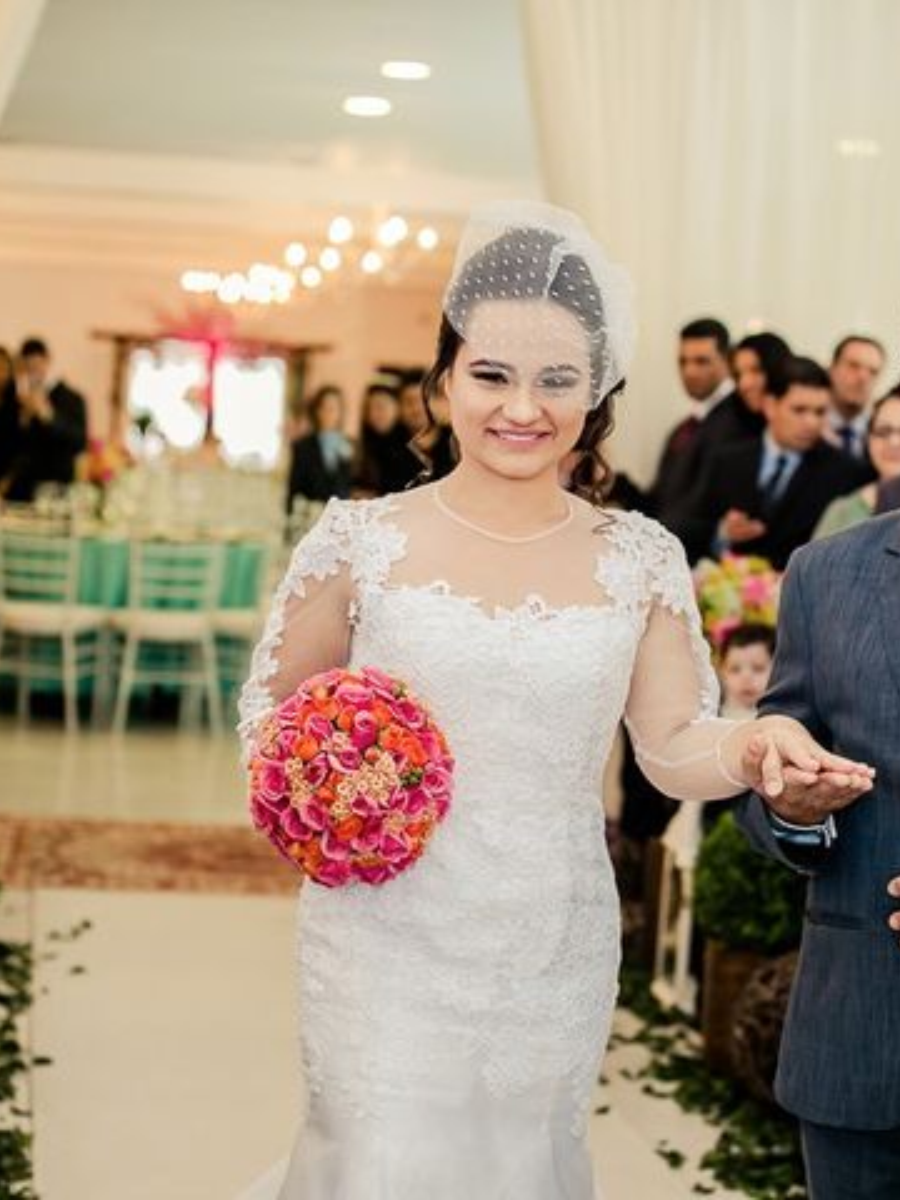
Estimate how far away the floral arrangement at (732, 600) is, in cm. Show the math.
Opposite edges: (717, 559), (717, 647)
Physical span ≈ 25.6 cm
Span in the image = 647 - 559 = 88 px
Focal length ≈ 2390 px
Distance = focal length · physical span / span in the image = 2390 · 25.6 / 88 = 695.3 cm
